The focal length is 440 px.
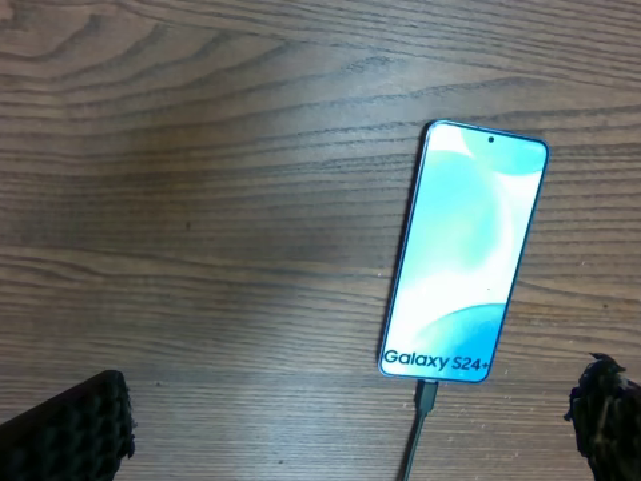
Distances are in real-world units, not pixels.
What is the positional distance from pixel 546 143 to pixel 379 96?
10.6cm

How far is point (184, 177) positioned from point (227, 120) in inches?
1.51

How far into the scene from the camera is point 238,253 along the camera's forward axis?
0.829 ft

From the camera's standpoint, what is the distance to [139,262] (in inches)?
9.81

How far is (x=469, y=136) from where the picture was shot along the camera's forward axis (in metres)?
0.238

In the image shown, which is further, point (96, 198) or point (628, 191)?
point (628, 191)

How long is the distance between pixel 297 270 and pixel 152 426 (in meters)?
0.136

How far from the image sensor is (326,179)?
9.71 inches

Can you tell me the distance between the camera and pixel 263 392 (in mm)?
276

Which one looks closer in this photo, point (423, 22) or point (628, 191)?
point (423, 22)

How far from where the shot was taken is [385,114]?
0.789 ft

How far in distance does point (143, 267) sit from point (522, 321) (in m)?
0.238

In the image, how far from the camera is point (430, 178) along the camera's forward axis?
24.3 centimetres

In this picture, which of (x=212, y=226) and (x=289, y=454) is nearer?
(x=212, y=226)

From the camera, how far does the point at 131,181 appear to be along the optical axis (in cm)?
23.8

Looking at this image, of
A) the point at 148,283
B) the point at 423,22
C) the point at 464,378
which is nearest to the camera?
the point at 423,22

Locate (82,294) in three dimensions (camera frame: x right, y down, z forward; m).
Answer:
(-0.135, 0.031, 0.251)

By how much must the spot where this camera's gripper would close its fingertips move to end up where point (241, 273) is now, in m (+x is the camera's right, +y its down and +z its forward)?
(-0.050, -0.015, 0.161)

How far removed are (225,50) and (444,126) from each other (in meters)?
0.123

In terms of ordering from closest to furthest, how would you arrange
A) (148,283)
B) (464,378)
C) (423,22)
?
1. (423,22)
2. (148,283)
3. (464,378)

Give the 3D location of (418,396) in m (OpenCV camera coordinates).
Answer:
(0.065, 0.103, 0.285)

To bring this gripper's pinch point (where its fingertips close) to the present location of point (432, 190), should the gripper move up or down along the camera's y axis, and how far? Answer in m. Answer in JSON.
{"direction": "up", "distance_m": 0.062}

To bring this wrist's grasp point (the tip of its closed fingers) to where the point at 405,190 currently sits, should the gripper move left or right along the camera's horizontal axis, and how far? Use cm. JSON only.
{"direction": "right", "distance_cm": 4.6}

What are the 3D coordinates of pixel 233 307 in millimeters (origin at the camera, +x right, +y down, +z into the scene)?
(-51, 40, 260)

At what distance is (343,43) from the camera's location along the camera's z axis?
230 millimetres

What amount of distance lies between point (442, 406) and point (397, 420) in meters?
0.032

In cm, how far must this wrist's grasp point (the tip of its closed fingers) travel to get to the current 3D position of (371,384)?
19.7
